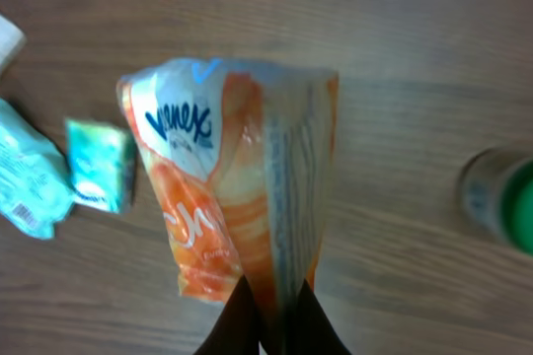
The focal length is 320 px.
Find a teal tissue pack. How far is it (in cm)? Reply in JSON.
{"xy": [101, 154], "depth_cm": 26.4}
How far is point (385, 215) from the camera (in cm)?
27.5
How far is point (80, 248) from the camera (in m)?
0.317
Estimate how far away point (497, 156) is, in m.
0.240
